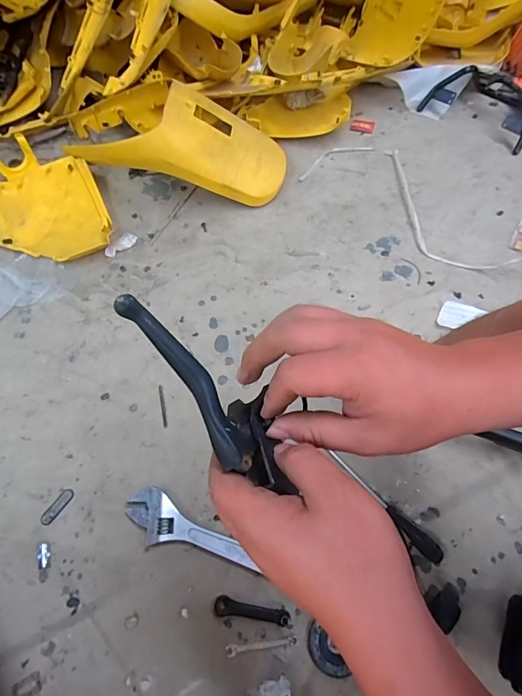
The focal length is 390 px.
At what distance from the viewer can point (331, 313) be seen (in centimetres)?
25.5

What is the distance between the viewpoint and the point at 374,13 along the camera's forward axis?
4.196ft

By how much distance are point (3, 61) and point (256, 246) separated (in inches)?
42.60

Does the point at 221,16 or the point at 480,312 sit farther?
the point at 221,16

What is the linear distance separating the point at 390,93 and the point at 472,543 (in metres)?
1.28

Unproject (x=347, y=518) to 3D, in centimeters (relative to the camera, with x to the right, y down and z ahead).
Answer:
(4.4, 8.7, 20.2)

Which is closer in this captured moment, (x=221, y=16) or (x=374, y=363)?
(x=374, y=363)

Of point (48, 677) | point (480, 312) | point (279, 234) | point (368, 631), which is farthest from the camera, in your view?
point (279, 234)

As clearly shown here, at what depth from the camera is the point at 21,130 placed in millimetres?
1097

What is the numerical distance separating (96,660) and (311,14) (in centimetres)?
186.6

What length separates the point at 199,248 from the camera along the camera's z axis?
3.287 ft

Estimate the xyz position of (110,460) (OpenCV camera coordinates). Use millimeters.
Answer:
(-297, 222, 778)

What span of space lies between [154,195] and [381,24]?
0.97 meters

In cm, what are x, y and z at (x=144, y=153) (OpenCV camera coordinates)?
(-28.3, -47.3, 95.6)

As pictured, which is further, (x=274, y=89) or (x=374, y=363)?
(x=274, y=89)

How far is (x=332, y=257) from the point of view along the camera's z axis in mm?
994

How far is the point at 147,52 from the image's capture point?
1.10 metres

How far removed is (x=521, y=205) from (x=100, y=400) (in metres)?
1.17

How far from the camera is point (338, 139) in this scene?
1.19m

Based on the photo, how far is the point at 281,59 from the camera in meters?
1.25

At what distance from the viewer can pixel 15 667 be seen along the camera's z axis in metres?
0.63

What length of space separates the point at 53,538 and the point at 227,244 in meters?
0.73

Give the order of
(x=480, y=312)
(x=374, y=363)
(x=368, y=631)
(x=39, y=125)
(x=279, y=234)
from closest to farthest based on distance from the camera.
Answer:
(x=368, y=631) → (x=374, y=363) → (x=480, y=312) → (x=279, y=234) → (x=39, y=125)
